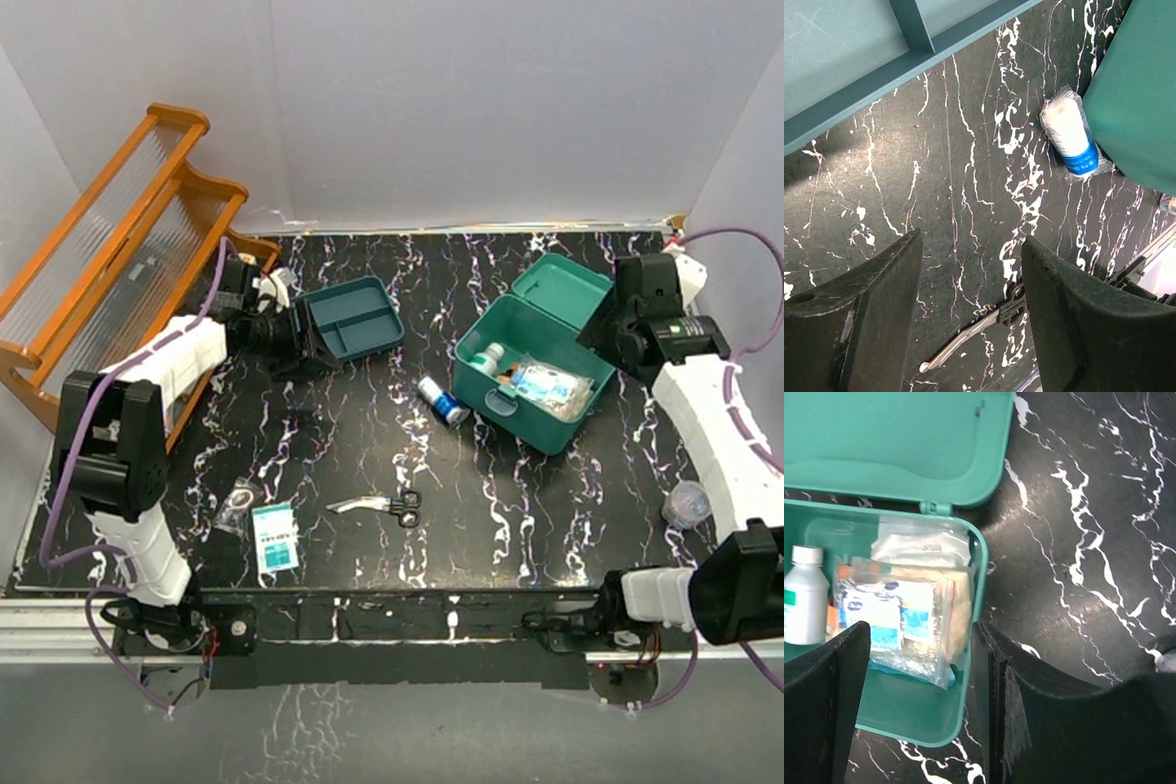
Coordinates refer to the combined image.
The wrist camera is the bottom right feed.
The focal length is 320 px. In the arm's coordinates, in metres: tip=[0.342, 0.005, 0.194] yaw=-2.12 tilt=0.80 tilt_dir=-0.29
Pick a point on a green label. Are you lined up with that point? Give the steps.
Green label: at (789, 597)
Where the gripper would land if lowered vertically: (960, 594)
Error right in the picture ≈ -0.173 m
Error up in the picture ≈ -0.010 m
Picture right, in the arm's axes = (cos(yaw), sin(yaw)) = (cos(-2.12), sin(-2.12)) = (-0.522, -0.853)
Picture up, in the arm's axes = (-sin(yaw), cos(yaw)) = (0.853, -0.522)
Move = error right · picture right + error up · picture up = -0.173 · (-0.522, -0.853) + (-0.010) · (0.853, -0.522) = (0.082, 0.153) m
New position = tip + move = (0.342, 0.005) + (0.082, 0.153) = (0.424, 0.158) m
Distance to move = √(0.082² + 0.153²) = 0.174 m
Lined up (within 0.02 m)? 0.174 ≥ 0.02, so no
